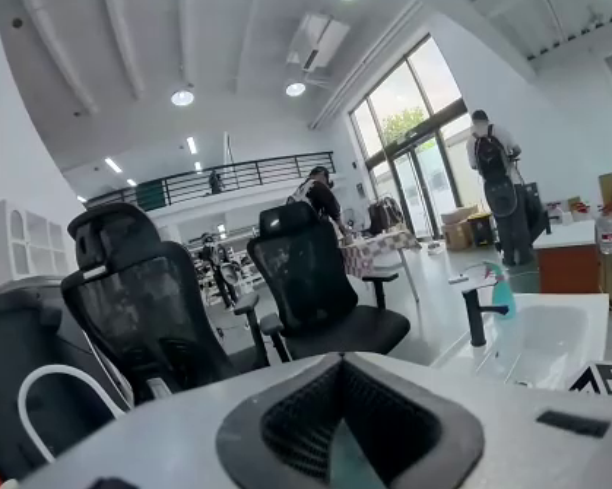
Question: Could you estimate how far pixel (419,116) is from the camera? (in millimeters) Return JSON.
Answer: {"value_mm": 4252}

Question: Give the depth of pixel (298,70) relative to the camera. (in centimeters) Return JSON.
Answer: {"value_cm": 511.8}

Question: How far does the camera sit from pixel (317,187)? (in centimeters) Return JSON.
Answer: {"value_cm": 199.1}

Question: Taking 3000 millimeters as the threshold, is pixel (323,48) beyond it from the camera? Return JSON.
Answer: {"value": true}

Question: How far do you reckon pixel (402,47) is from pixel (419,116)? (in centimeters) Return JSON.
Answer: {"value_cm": 166.5}

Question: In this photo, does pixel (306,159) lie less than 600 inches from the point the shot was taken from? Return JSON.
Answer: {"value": true}

